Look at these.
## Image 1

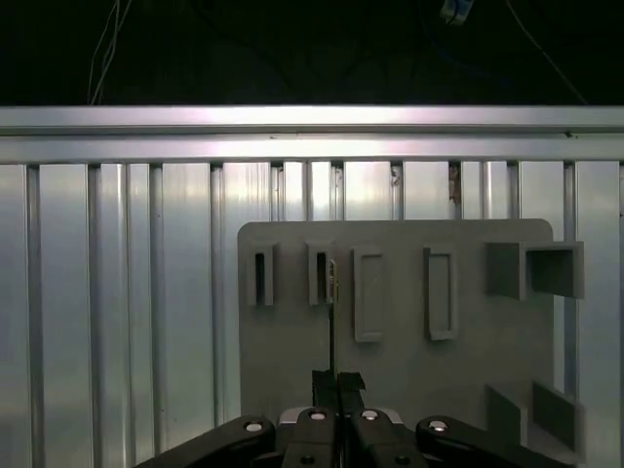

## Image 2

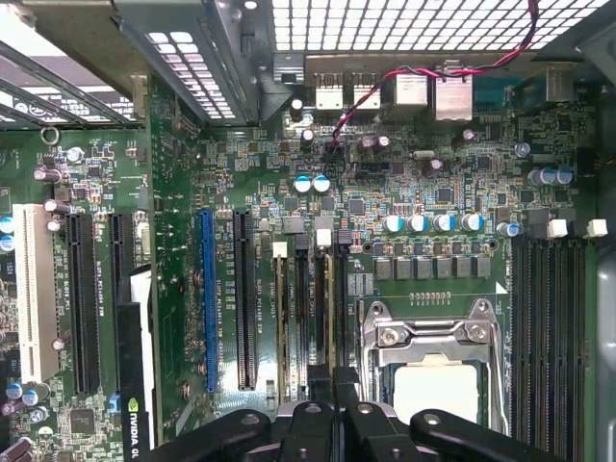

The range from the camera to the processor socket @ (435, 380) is 19.3 cm.
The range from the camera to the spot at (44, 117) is 17.5 cm.
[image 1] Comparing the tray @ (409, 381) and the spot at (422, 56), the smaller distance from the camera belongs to the tray @ (409, 381).
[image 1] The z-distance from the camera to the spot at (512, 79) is 108.7 cm.
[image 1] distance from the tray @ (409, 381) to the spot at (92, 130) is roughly 26.6 cm
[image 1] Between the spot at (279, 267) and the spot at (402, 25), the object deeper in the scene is the spot at (402, 25).
